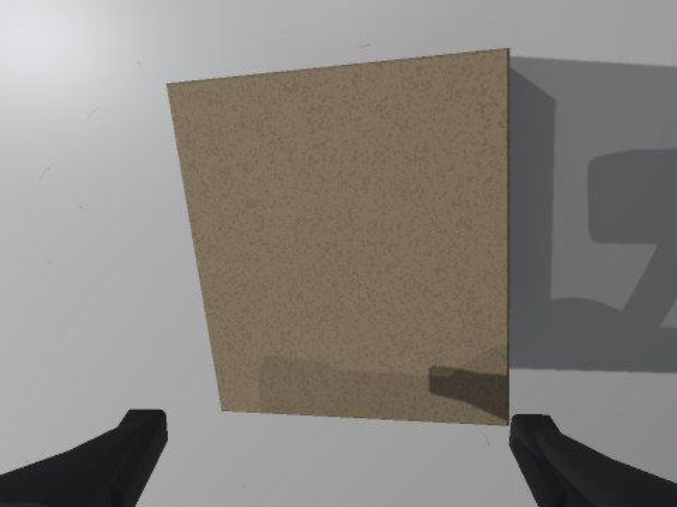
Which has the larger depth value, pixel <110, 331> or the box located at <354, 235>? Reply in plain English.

pixel <110, 331>

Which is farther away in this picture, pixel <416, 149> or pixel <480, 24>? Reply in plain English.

pixel <480, 24>

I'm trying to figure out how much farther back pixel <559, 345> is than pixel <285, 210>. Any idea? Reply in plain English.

Looks like 9.9 centimetres.

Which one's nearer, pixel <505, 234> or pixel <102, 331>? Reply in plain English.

I'd say pixel <505, 234>.

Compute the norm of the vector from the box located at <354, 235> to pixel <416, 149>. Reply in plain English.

Somewhere around 3.2 centimetres.

